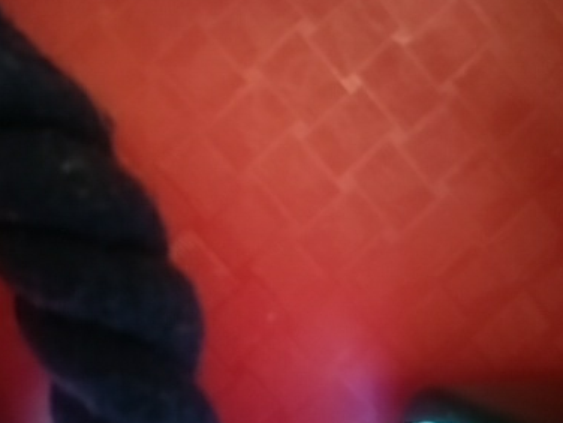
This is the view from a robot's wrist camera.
(1) how far away is the spot at column 381, row 95 from the camera in this shot
I need it in cm. Format: JSON
Solution: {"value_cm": 6.7}
(2) distance from camera to the spot at column 283, row 36 in cm? Format: JSON
Solution: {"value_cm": 6.5}
(3) distance from the spot at column 303, row 203 to the spot at column 446, row 260 in cm? Format: JSON
Solution: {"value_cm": 2.1}
(4) I want to know how far the spot at column 527, row 306 is from the spot at column 283, row 36. I need it in cm. Format: JSON
Solution: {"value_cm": 5.0}
(5) Taking depth into account, what's the distance between the spot at column 381, row 95 and the spot at column 321, row 303 in cm? Format: JSON
Solution: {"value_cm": 2.8}
